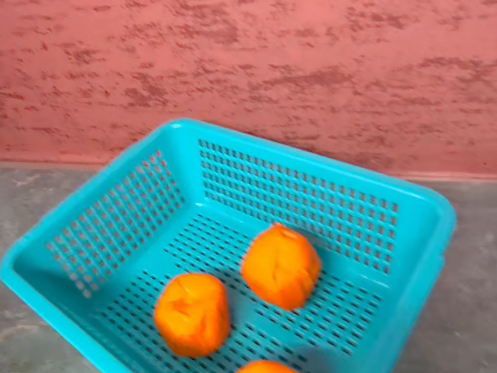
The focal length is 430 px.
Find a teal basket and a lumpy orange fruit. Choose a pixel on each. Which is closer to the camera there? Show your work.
Teal basket: at (169, 214), depth ≈ 54.8 cm
Lumpy orange fruit: at (283, 267), depth ≈ 40.2 cm
Compare the depths: 40.2 < 54.8
Closer: lumpy orange fruit
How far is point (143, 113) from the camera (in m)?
0.618
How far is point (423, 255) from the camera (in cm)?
32.3
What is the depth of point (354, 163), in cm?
57.1
